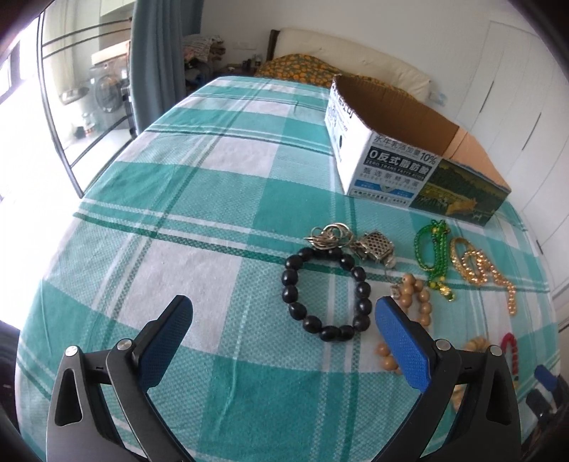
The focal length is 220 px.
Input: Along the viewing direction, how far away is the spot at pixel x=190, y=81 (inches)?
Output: The depth is 58.1 inches.
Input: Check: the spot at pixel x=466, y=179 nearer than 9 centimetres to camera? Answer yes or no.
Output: No.
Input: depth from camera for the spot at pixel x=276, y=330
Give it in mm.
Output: It's 135 millimetres away.
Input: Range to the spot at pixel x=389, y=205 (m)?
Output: Around 0.234 metres.
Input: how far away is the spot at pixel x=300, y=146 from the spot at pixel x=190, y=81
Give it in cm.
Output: The distance is about 192.5 centimetres.
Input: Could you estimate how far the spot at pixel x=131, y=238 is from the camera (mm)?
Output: Roughly 157 millimetres from the viewpoint.
